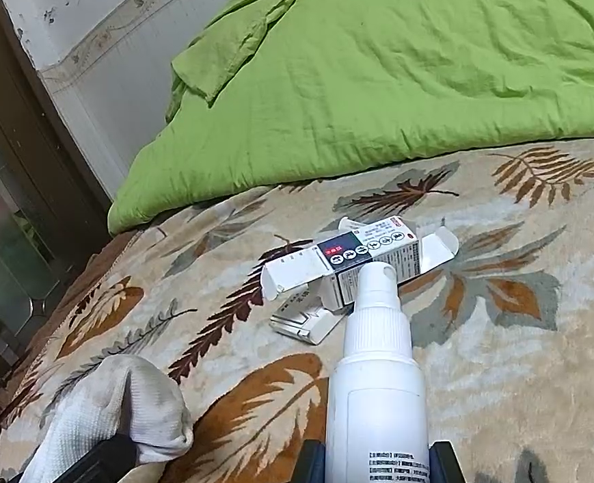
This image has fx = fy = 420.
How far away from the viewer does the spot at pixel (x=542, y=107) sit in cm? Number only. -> 44
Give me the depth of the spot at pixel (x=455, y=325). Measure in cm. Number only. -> 25
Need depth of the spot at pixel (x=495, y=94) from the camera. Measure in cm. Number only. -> 50
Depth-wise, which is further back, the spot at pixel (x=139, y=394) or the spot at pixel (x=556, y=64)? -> spot at pixel (x=556, y=64)
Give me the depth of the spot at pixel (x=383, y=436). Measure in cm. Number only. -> 10
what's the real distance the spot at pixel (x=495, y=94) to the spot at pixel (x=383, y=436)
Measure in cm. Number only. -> 54
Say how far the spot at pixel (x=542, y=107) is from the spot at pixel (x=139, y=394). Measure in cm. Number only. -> 51
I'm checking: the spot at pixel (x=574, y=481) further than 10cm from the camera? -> Yes
